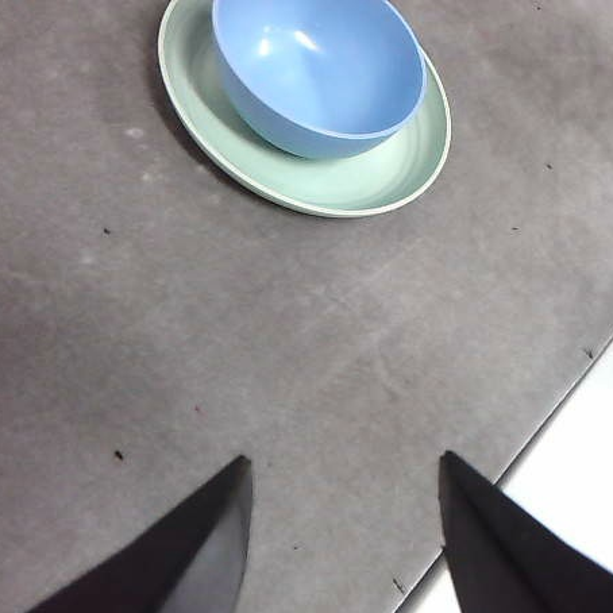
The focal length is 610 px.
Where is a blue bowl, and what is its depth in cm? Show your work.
Pixel: (324, 74)
Endpoints: (222, 78), (425, 78)
Size in the image = 425 − 222 = 203 px
Actual size ≈ 13.3 cm
Depth = focal length × actual size ÷ size in the image = 610 × 13.3 ÷ 203 = 40.0 cm
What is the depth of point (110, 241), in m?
0.333
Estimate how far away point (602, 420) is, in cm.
42.2
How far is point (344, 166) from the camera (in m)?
0.415
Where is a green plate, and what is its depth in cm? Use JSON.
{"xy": [371, 182], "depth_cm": 41.9}
